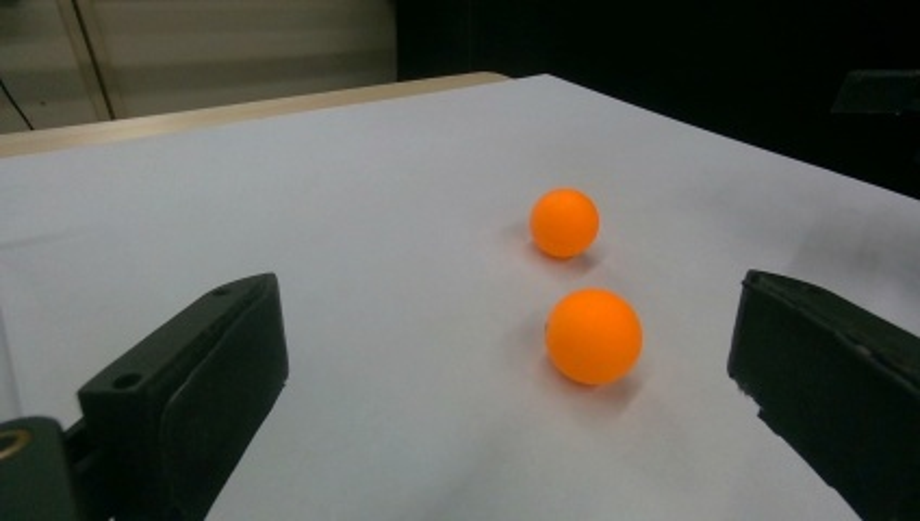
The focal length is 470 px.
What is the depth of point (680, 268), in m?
0.291
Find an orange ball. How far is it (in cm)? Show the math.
Location: (593, 322)
Endpoints: (545, 337), (641, 337)
Size in pixels = 641 - 545 = 96 px
Actual size ≈ 3.8 cm
Depth = focal length * actual size / size in pixels = 470 * 3.8 / 96 = 18.6 cm
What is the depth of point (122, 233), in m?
0.253
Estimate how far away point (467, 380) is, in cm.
20.1
